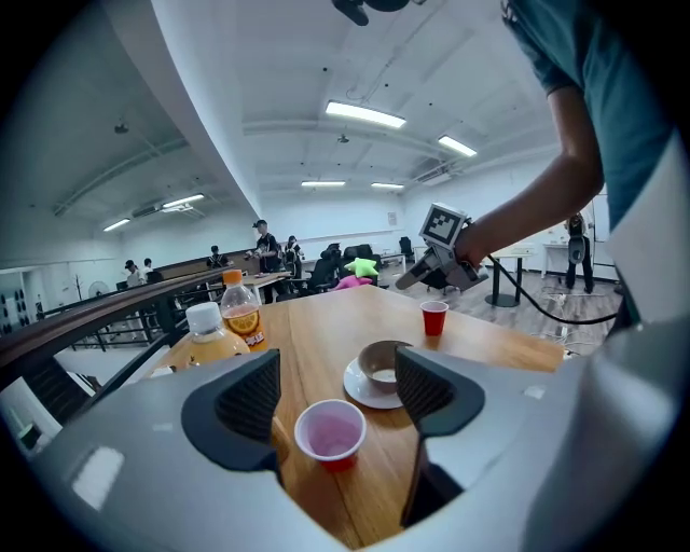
In this image, the depth of point 278,145 is roughly 9.9 feet.
In the real scene, point 399,335 and point 278,145 are separated by 14.3 feet, point to point.
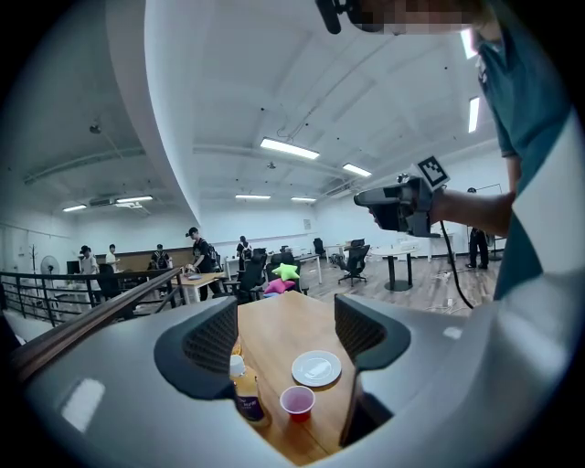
In this image, the depth of point 318,208 is roughly 23.5 feet.
In the real scene, point 328,170 and point 318,208 are separated by 9.1 feet, point to point.
